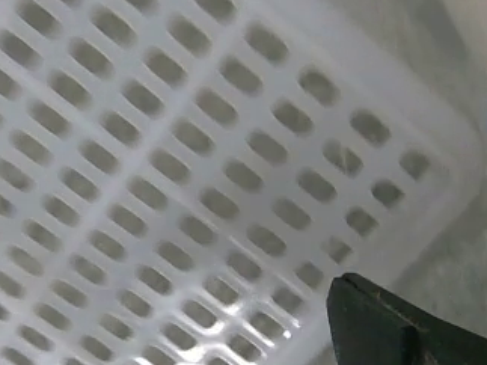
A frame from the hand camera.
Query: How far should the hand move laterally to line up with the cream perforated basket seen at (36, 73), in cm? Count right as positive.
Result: -5.6
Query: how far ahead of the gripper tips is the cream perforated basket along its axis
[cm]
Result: 12.2
